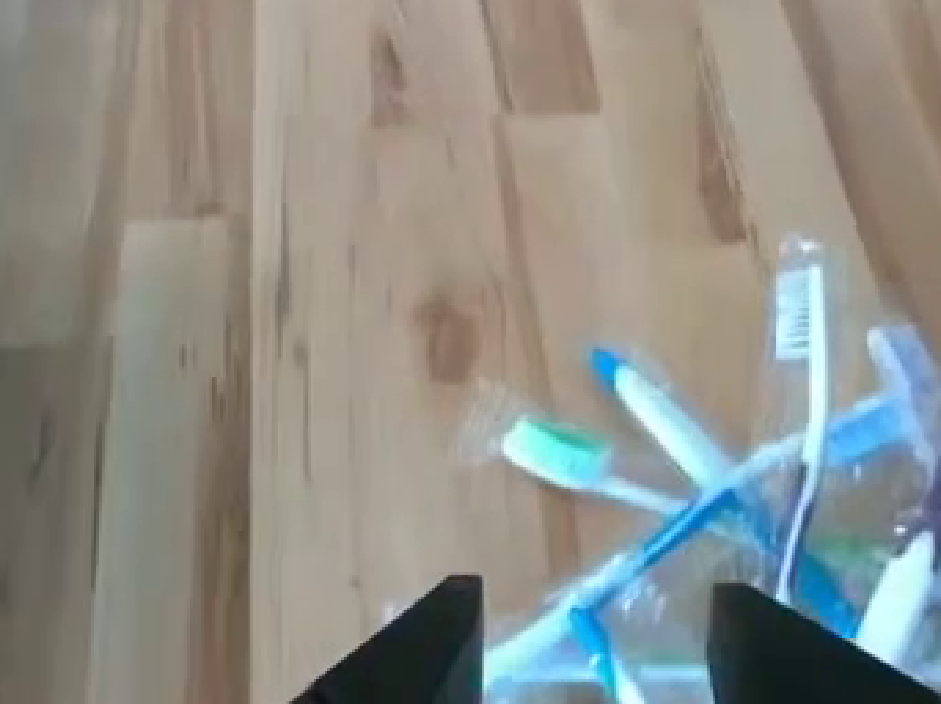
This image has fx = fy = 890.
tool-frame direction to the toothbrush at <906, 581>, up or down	down
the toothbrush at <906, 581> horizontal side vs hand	right
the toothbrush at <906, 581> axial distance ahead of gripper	12.9 centimeters
